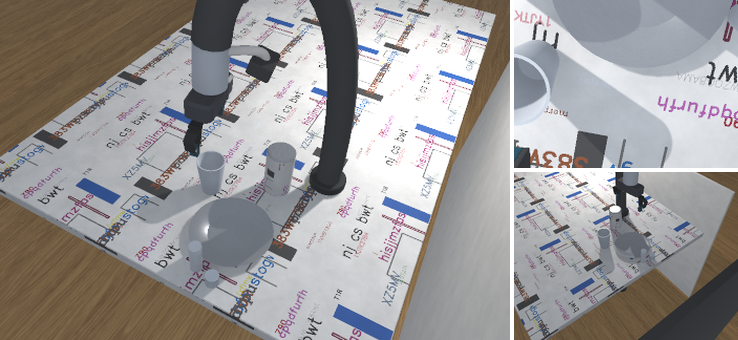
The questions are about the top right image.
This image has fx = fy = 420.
the cup seen at (517, 83) observed depth: 43.2cm
the surface at (709, 141) observed depth: 47.4cm
the surface at (607, 84) observed depth: 45.6cm
the surface at (664, 51) observed depth: 42.7cm
the surface at (574, 147) observed depth: 48.3cm
